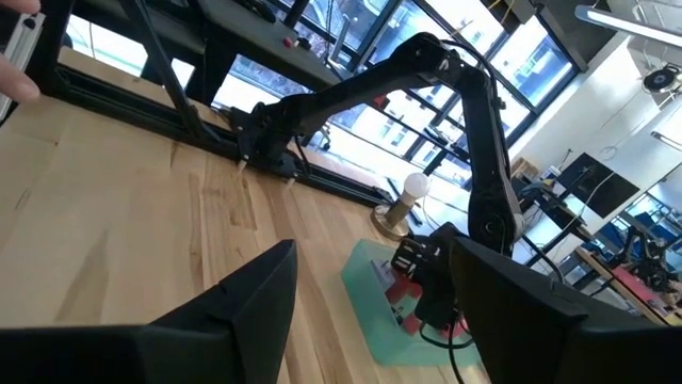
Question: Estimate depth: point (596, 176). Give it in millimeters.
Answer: 2698

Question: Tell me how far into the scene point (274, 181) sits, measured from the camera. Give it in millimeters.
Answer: 675

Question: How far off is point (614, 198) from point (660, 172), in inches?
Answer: 51

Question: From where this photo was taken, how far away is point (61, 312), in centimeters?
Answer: 29

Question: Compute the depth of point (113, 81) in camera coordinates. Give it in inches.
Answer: 23

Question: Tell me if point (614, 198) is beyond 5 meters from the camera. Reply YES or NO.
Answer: NO

